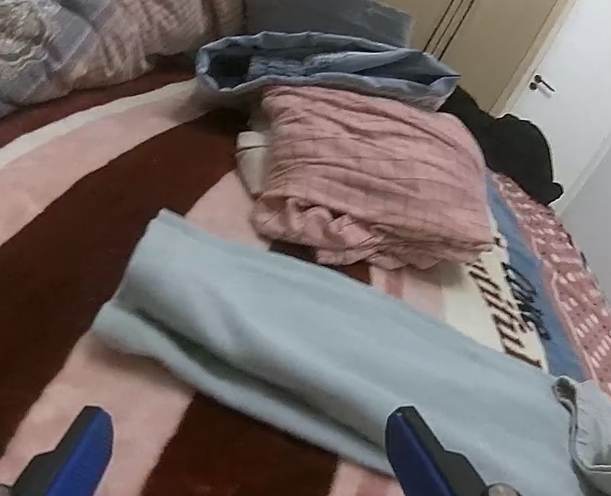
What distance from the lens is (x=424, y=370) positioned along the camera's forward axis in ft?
0.772

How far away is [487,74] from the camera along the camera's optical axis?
72.18 inches

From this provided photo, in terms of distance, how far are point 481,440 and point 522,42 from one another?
84.67 inches

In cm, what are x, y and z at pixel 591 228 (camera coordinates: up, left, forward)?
(19.5, -193.8, 228.2)

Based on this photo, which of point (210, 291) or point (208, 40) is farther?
point (208, 40)

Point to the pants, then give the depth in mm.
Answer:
[306,344], 198 mm

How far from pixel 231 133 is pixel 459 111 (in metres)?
0.876

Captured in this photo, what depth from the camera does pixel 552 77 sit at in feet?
7.284

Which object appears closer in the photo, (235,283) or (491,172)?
(235,283)

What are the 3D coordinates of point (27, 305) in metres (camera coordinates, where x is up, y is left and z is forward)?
(-0.024, 0.132, 0.163)

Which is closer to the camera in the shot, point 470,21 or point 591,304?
point 591,304

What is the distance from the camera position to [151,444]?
0.471 feet

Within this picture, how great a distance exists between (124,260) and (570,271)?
742mm

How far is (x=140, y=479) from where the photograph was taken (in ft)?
0.429

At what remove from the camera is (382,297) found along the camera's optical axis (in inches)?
10.67

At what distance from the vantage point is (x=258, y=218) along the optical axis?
28.4cm

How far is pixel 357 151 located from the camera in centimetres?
31.0

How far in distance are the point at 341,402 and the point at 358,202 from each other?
0.166 meters
